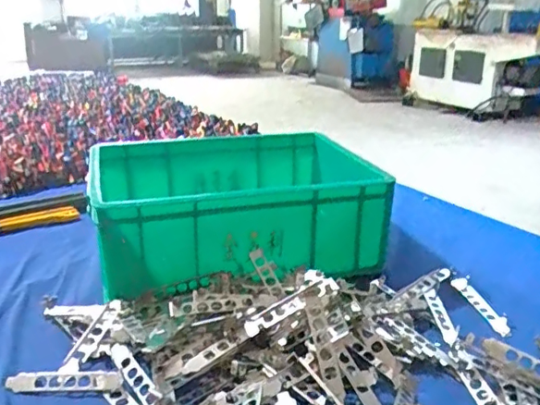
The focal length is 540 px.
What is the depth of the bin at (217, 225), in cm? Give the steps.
Edges: (90, 216), (394, 192)
Real span: about 47.8 cm
Span in the image = sqrt((394 - 90)^2 + (216 - 192)^2) = 305 px
Depth = focal length * real span / span in the image = 540 * 47.8 / 305 = 84.6 cm
